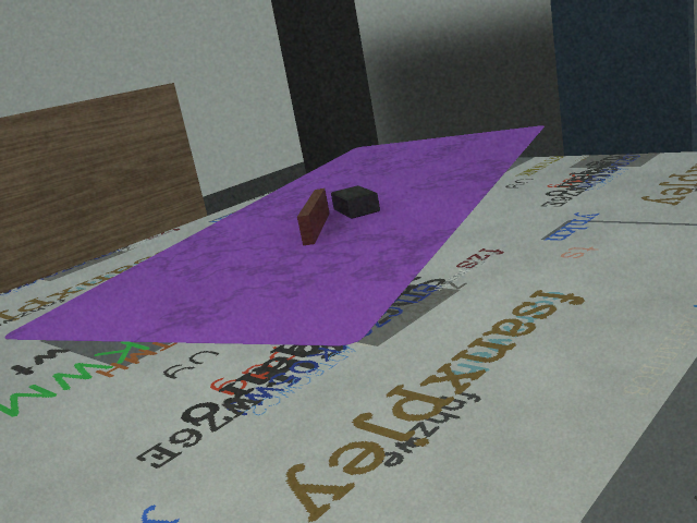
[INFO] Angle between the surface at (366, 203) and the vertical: 0 deg
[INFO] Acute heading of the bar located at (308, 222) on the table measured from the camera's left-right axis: 84 deg
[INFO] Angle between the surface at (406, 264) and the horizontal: 0 deg
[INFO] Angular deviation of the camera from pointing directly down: 73 deg
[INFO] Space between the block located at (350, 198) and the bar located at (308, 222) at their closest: 6 mm
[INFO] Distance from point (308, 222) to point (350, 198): 66 mm
